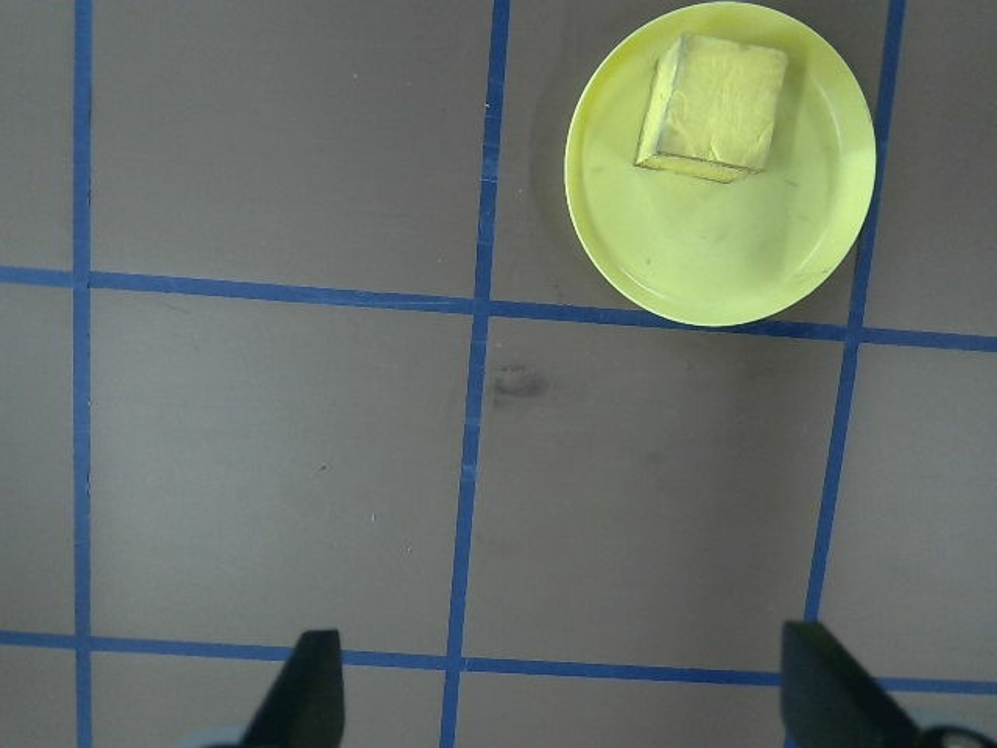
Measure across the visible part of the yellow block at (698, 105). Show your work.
Actual span ≈ 6.9 cm
Opposite edges: (650, 96), (774, 121)
Apparent span = √((774 - 650)² + (121 - 96)²) = 126 px
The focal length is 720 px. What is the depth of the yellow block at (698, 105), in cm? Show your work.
Depth = focal length · actual span / apparent span = 720 · 6.9 / 126 = 39.4 cm
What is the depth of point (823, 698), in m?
0.126
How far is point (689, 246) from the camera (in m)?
0.443
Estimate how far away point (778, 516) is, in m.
0.475
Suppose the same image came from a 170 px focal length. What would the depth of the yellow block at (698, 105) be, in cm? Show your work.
Depth = focal length · actual span / apparent span = 170 · 6.9 / 126 = 9.3 cm
